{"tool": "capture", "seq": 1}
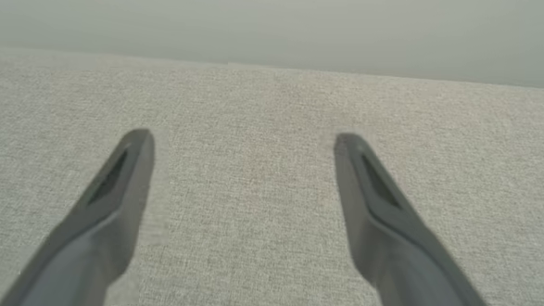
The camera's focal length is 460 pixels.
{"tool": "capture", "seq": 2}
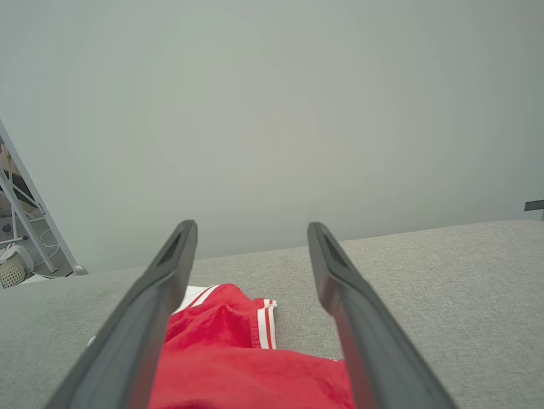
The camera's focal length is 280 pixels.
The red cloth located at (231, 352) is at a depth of 19.9 cm.
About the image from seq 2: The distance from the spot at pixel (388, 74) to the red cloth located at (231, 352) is 49.2 cm.
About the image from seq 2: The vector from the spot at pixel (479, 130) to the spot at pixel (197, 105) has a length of 51.2 cm.
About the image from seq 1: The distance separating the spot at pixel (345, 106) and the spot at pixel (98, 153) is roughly 20.0 cm.
